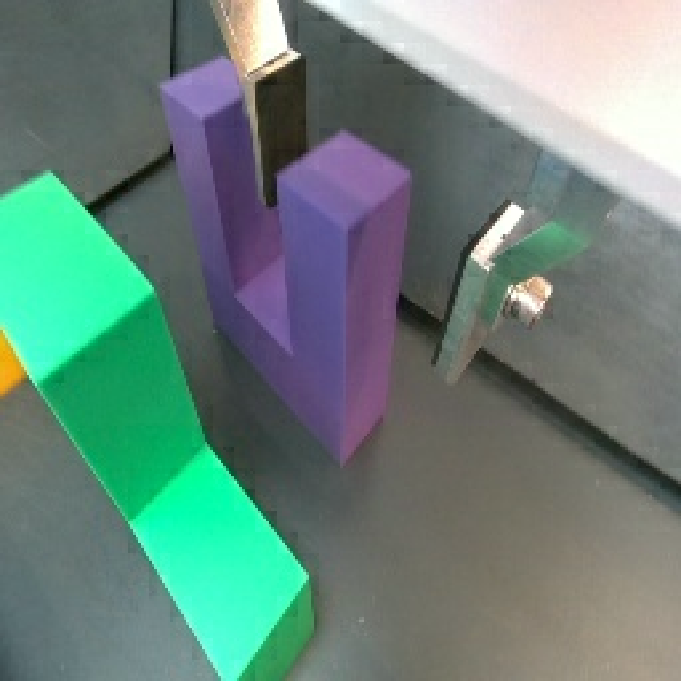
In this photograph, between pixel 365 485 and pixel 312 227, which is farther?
pixel 365 485

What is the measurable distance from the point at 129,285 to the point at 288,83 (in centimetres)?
8.6

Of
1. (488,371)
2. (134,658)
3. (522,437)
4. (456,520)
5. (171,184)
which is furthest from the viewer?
(171,184)

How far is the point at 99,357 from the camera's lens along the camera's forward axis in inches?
3.86

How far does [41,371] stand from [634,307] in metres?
0.221

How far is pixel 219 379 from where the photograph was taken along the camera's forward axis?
0.706 ft

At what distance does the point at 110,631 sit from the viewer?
155 mm

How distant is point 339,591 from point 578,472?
11.7cm

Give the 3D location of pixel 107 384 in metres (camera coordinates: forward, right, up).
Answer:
(0.103, -0.056, -0.008)

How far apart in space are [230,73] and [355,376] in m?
0.103

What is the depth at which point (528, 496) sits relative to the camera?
0.183m

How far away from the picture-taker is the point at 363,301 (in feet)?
0.456

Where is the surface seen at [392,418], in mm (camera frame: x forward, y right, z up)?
(203, 29, -28)

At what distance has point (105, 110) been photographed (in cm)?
28.8

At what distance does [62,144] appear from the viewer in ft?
0.893

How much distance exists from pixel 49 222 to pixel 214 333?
0.386 feet

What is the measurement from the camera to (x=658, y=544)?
0.567ft

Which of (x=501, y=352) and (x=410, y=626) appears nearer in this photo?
(x=410, y=626)

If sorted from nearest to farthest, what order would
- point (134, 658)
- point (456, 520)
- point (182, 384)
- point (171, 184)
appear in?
point (182, 384), point (134, 658), point (456, 520), point (171, 184)

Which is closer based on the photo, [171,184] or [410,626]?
[410,626]

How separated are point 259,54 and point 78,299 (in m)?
0.088

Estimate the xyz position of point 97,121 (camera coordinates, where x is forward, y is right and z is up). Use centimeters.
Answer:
(28.5, -16.3, 11.5)

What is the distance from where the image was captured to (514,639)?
0.507 ft
